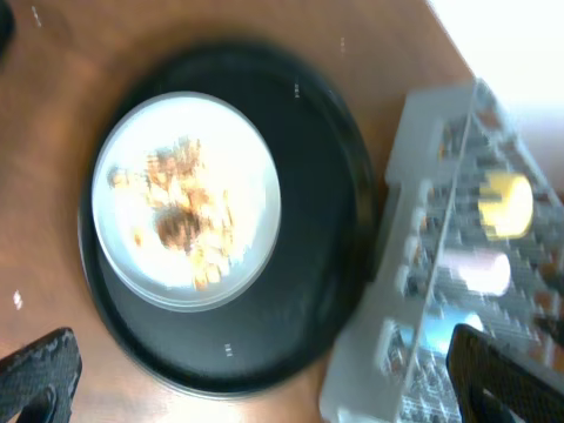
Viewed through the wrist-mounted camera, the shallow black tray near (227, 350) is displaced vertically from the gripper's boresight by 23 cm down.
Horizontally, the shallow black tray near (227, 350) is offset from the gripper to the left.
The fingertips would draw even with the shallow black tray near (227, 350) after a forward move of 22 cm.
